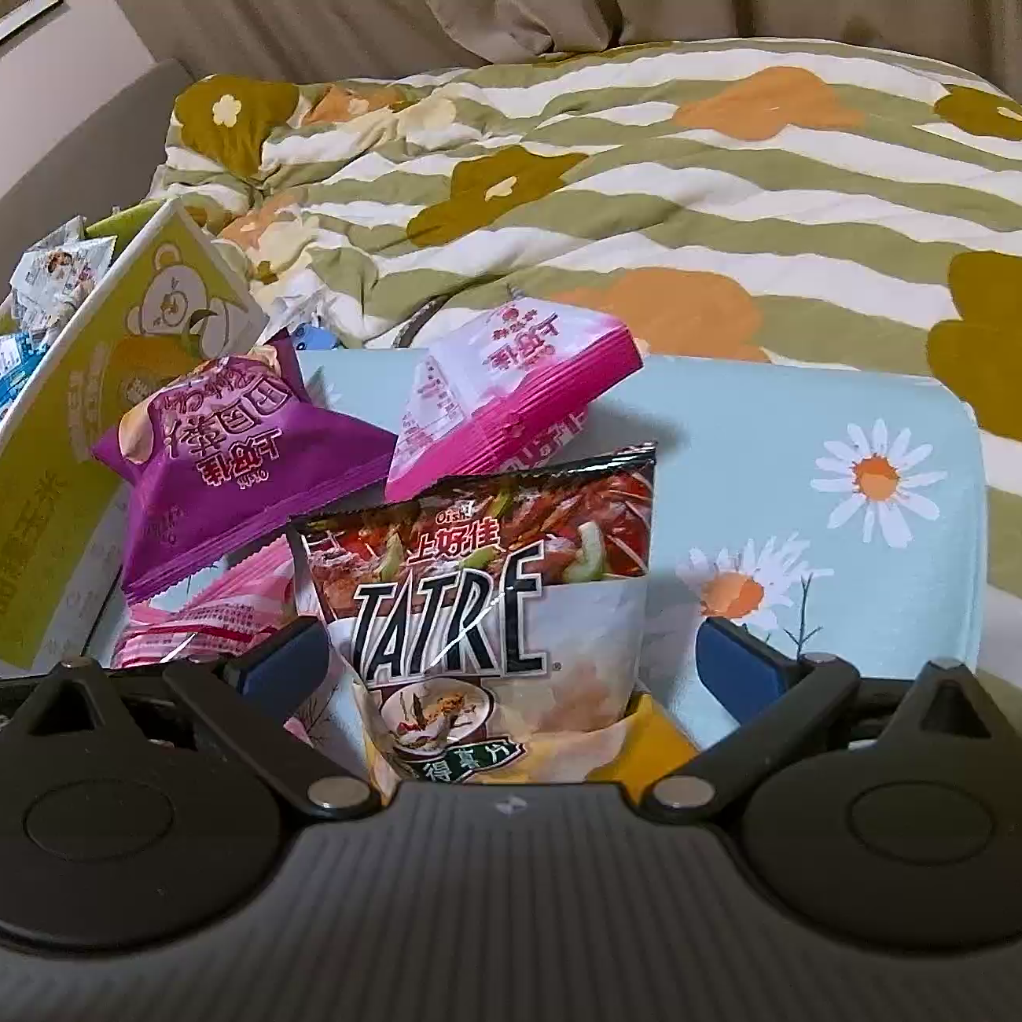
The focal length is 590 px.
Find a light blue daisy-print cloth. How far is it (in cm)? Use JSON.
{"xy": [829, 494], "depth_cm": 19.1}
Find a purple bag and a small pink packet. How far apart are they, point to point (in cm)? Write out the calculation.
Purple bag: at (231, 452), depth: about 22.4 cm
Small pink packet: at (501, 388), depth: about 19.3 cm
Difference across the image: about 11.4 cm
Depth difference = 22.4 - 19.3 = 3.1 cm
Straight-line distance = sqrt(difference across the image^2 + depth difference^2) = sqrt(11.4^2 + 3.1^2) = 11.8 cm
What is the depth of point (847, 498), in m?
0.187
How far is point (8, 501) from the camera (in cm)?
22.5
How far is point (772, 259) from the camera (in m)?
0.505
